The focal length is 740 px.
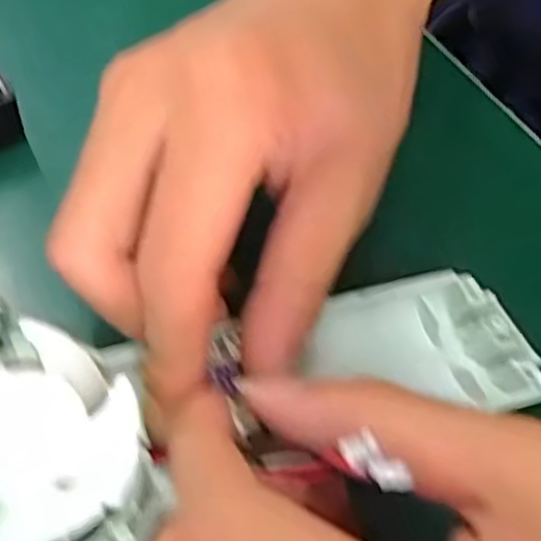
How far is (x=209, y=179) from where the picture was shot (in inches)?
6.66

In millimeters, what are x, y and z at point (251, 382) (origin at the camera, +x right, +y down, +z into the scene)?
(-5, 26, 183)

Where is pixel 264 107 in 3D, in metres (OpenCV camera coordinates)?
(-0.002, -0.037, 0.168)

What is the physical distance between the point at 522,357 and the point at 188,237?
11.2 centimetres

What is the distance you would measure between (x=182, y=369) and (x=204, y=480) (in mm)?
32

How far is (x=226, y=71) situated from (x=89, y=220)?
49 millimetres

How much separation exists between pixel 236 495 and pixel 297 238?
7.4cm

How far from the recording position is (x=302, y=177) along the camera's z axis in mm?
196

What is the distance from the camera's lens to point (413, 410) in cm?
16.7

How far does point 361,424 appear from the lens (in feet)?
0.541

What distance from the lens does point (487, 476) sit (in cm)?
15.5

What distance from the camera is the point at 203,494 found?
148mm

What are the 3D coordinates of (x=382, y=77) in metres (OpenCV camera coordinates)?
(0.029, -0.052, 0.202)

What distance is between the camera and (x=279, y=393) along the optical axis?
0.176m

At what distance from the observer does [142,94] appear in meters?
0.182

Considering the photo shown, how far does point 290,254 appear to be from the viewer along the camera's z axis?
0.198 metres

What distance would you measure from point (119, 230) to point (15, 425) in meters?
0.052
